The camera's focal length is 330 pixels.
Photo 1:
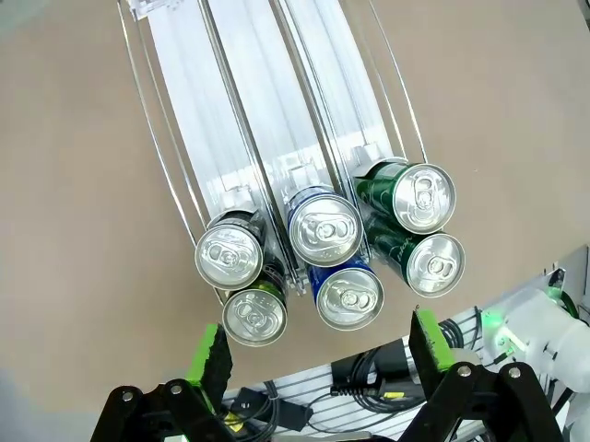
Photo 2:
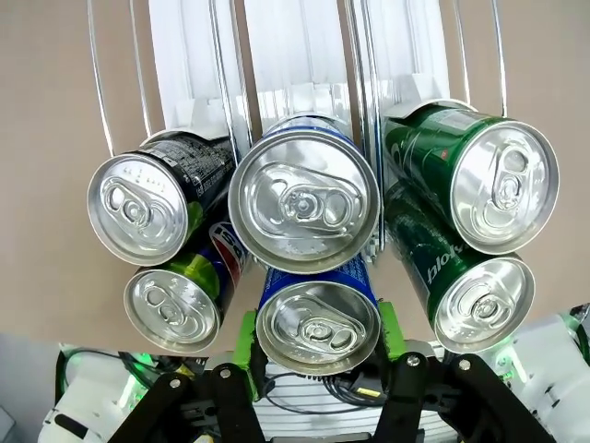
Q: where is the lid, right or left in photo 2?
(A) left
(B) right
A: A
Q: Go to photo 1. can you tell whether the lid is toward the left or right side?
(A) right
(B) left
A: A
